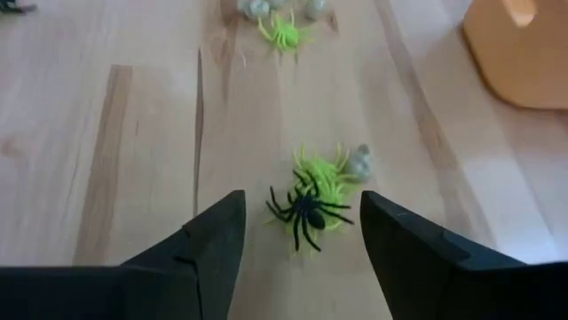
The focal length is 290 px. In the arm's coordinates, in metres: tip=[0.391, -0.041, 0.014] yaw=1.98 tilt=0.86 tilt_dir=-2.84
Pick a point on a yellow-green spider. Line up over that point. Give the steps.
Yellow-green spider: at (324, 176)
Where the gripper would land: (300, 220)
Offset right in the image ≈ 0.012 m
Offset up in the image ≈ 0.021 m
Image right, in the arm's axes = (cos(yaw), sin(yaw)) = (cos(1.98), sin(1.98)) = (-0.398, 0.917)
Image up, in the arm's axes = (-sin(yaw), cos(yaw)) = (-0.917, -0.398)
Move = offset right × image right + offset up × image up = 0.012 × (-0.398, 0.917) + 0.021 × (-0.917, -0.398) = (-0.024, 0.003) m
Goal = tip + move = (0.391, -0.041) + (-0.024, 0.003) = (0.367, -0.038) m
Length of the move = √((-0.024)² + 0.003²) = 0.024 m
Lined up to begin with (within 0.02 m)? 0.024 ≥ 0.02, so no
